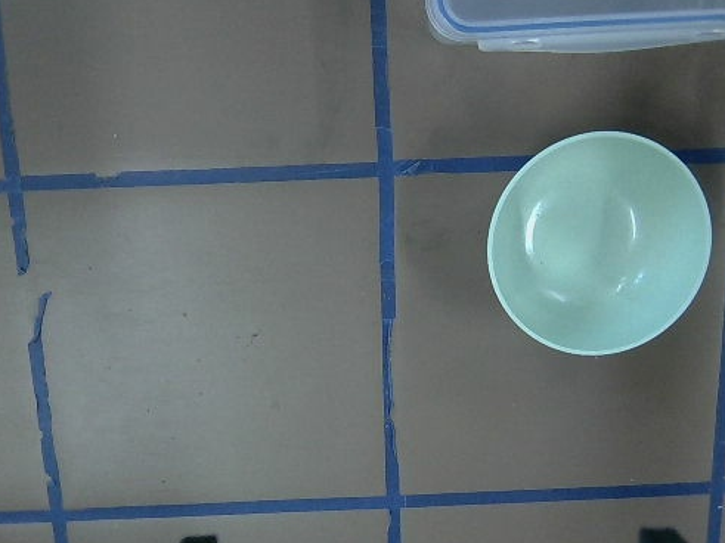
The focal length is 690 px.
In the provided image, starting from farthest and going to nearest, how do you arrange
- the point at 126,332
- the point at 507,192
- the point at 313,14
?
the point at 126,332
the point at 313,14
the point at 507,192

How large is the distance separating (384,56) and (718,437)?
1.187 feet

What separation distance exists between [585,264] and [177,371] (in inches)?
11.49

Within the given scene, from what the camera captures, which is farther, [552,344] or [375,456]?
[375,456]

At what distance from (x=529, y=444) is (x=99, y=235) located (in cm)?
33.6

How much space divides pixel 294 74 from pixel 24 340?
0.261 meters

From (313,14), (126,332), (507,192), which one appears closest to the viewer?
(507,192)

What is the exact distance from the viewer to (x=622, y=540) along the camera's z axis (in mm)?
507

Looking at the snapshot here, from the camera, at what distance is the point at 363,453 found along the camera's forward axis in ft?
1.622

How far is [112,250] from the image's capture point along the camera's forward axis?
0.468 meters

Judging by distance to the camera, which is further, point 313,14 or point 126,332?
point 126,332

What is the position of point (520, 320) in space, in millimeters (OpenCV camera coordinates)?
(97, 31, 420)

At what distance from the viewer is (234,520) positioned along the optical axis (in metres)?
0.503

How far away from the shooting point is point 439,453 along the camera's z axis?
0.495 meters

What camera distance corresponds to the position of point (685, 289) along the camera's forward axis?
42.1 centimetres

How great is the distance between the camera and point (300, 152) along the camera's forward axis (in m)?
0.459

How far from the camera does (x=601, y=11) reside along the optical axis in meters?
0.372

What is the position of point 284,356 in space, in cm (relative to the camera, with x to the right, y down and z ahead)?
(-5.5, 6.0, 48.1)

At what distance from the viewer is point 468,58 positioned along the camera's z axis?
17.68 inches

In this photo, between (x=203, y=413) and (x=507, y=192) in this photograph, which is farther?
(x=203, y=413)

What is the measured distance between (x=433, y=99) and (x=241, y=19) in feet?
0.435

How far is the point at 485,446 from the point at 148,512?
25.2 cm

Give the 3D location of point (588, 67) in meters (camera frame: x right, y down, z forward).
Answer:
(0.147, -0.133, 0.451)
